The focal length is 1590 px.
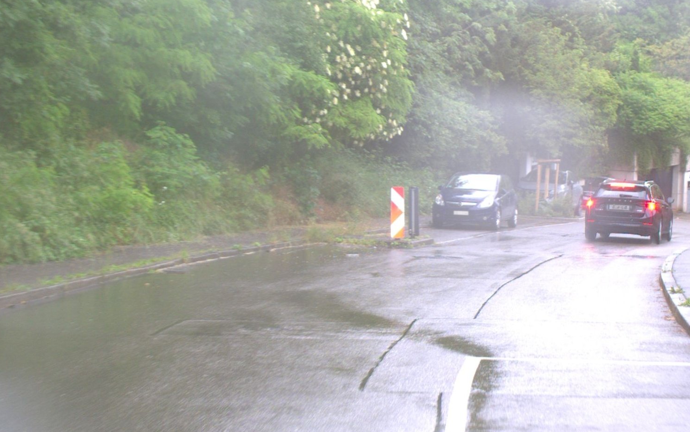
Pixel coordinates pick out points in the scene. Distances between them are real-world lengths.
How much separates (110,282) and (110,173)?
566 centimetres

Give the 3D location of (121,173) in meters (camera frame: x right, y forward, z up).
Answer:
(-3.59, 25.58, 0.68)

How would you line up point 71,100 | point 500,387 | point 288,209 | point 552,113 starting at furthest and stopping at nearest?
point 552,113
point 288,209
point 71,100
point 500,387

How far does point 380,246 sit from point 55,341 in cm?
963

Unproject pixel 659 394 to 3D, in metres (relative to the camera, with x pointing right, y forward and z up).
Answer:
(2.21, 11.19, -1.24)

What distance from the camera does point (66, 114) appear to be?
24.7 meters

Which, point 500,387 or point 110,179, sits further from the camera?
point 110,179

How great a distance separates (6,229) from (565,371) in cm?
1030

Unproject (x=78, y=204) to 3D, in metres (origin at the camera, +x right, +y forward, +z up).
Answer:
(-3.96, 23.62, 0.17)

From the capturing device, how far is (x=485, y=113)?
4960 cm

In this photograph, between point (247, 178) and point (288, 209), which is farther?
point (288, 209)

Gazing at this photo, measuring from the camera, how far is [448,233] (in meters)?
36.8

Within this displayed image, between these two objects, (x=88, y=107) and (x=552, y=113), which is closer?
(x=88, y=107)

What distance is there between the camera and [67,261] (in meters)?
21.8

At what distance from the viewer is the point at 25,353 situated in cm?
2023

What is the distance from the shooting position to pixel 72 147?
25.4 m

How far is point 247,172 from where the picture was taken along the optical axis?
3167 centimetres

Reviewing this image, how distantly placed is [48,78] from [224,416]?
49.0 ft

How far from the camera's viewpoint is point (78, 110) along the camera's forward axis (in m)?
24.6

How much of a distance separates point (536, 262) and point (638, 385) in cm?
1524

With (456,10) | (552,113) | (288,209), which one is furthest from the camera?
(552,113)

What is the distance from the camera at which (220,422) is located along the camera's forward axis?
9720 mm

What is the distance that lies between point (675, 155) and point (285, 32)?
42798 millimetres
